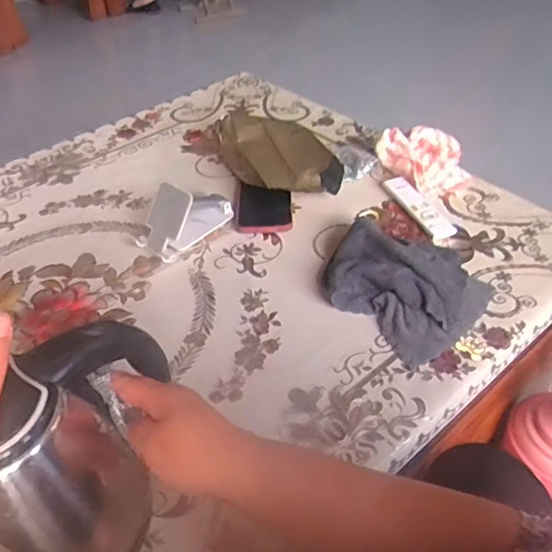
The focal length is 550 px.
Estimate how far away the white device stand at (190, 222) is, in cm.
75.8
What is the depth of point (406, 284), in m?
0.659
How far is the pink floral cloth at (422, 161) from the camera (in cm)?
88.5
